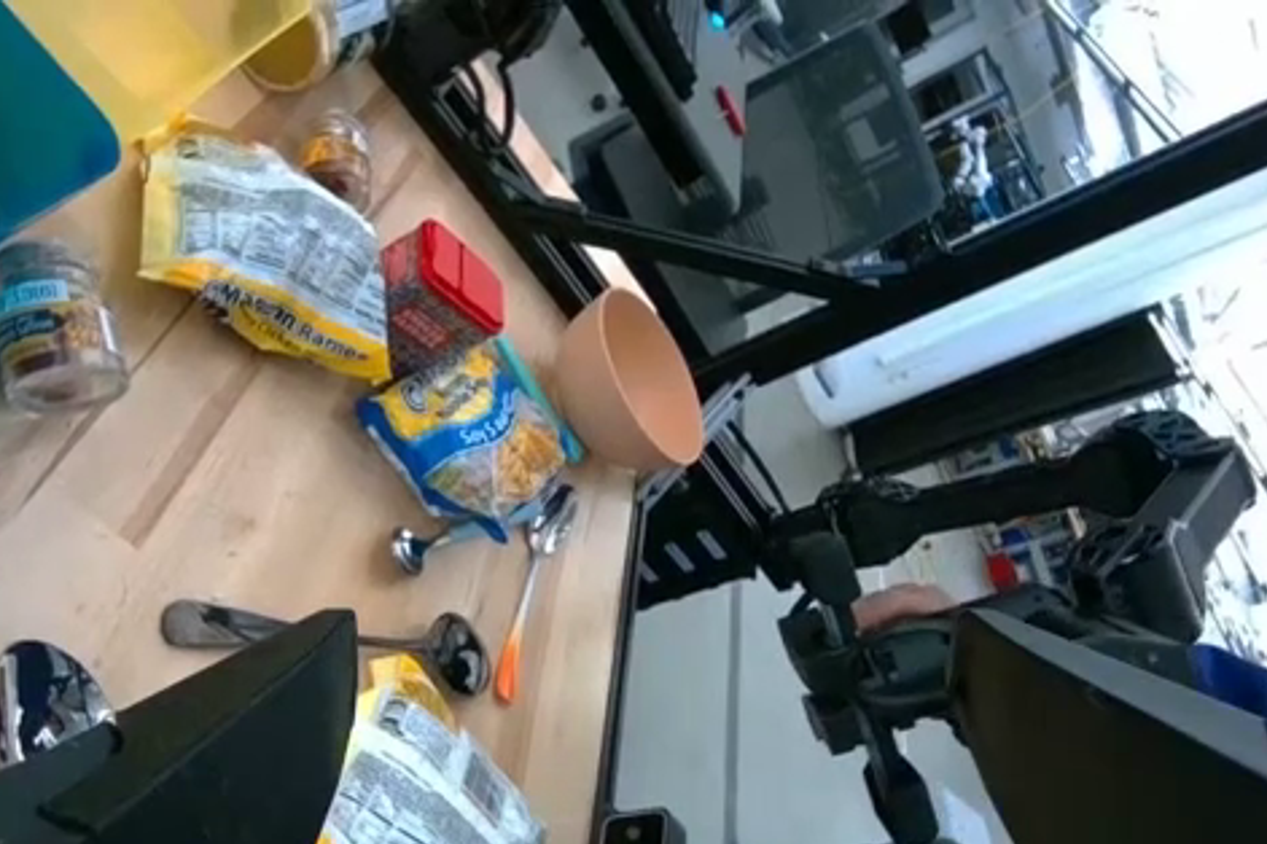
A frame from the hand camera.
Prompt: Could a hand that only just wraps around the spice jar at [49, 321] manage to wrap around the ramen packet at [259, 243]?
Response: No

Prompt: Suppose the spice jar moved straight down the image without any sideways drift. Would it end up in the left half of the frame?
Response: Yes

Prompt: Suppose a light puff of air blows the spice jar slightly toward the camera's left. Do the spice jar and the ramen packet at [259, 243] end up closer together or further apart?
Response: Further apart

Prompt: To push the ramen packet at [259, 243] off the farther of the photo's left and right edges, which side of it do I poke, left or right?
Response: Left

Prompt: Claim one says the ramen packet at [259, 243] is the smaller object; claim two says the spice jar is the smaller object. Which is right, claim two or claim one?
Response: Claim two

